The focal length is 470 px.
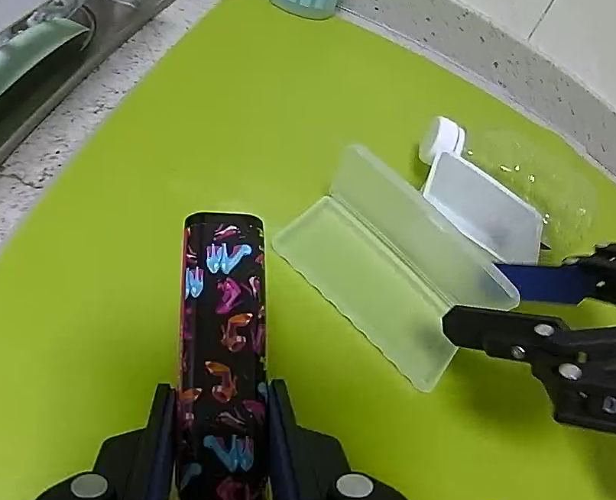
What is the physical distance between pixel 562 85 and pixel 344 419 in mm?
406

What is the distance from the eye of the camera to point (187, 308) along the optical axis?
0.369 ft

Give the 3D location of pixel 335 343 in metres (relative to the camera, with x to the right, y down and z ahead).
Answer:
(0.013, 0.043, 0.216)

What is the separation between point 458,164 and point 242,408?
209 millimetres

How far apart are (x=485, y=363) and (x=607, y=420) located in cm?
11.9

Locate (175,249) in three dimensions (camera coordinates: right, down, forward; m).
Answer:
(-0.062, -0.001, 0.213)

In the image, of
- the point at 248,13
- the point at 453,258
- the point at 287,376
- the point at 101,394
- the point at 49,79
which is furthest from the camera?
the point at 248,13

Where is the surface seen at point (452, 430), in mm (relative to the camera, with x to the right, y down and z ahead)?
(75, 86, 214)

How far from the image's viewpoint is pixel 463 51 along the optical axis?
42.0 centimetres

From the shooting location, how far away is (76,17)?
29.0cm

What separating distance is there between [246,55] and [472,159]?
0.172m

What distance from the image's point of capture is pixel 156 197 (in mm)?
226

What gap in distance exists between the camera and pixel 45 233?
19.4 cm

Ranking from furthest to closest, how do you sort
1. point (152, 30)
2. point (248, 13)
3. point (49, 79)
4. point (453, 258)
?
point (248, 13), point (152, 30), point (49, 79), point (453, 258)

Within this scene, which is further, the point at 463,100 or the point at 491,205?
the point at 463,100

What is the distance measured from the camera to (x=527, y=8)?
1.224 ft

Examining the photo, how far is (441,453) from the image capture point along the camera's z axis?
205 millimetres

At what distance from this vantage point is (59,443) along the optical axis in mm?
149

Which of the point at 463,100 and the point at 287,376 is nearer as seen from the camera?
the point at 287,376

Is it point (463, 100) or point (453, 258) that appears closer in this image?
point (453, 258)

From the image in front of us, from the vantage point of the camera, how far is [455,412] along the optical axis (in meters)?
0.220

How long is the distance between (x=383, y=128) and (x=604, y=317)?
8.71 inches

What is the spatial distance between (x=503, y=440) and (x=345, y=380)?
9.8cm
